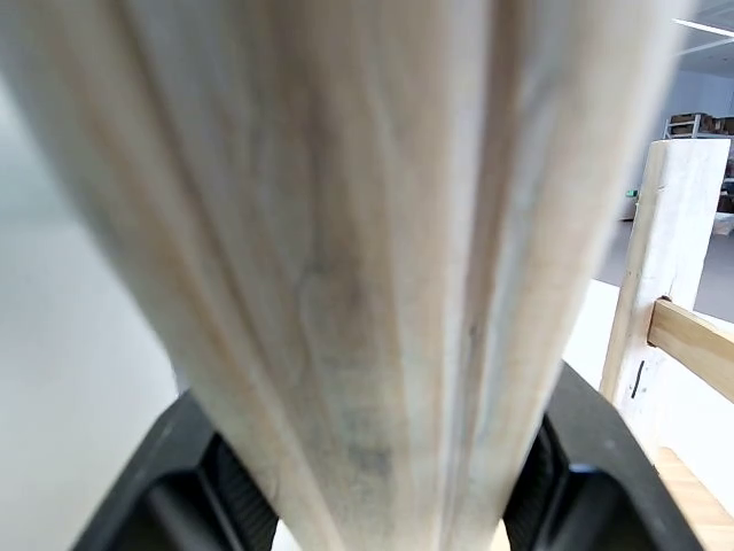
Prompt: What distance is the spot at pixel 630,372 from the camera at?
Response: approximately 25.2 centimeters

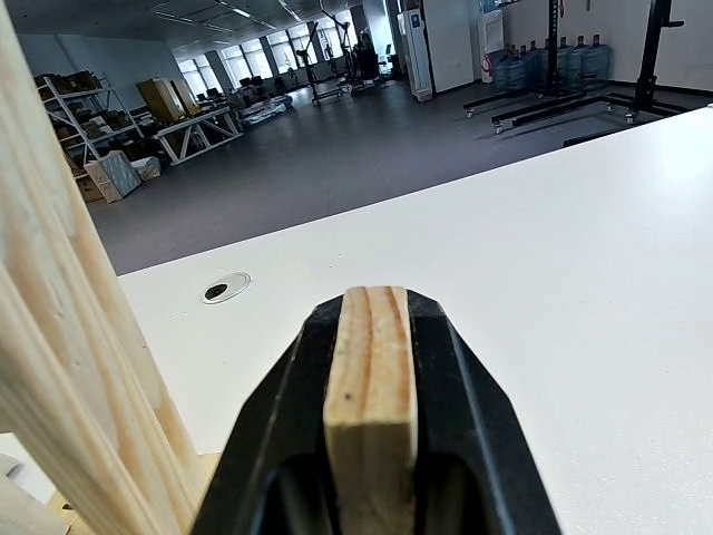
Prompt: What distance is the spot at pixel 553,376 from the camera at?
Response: approximately 21.0 centimeters

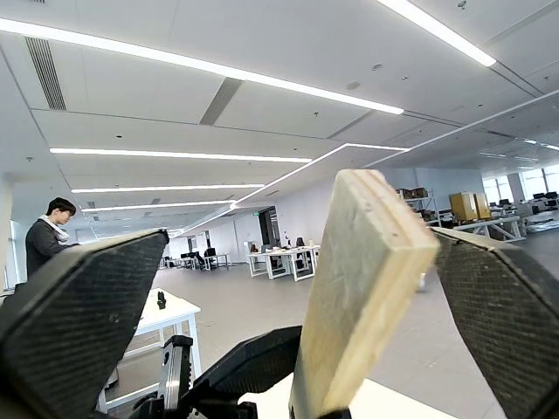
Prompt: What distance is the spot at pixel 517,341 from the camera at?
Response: approximately 5.7 centimeters

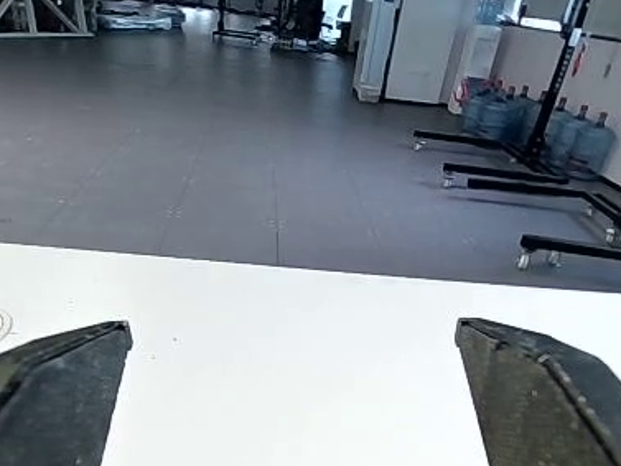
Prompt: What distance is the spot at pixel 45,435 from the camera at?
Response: approximately 6.4 centimeters

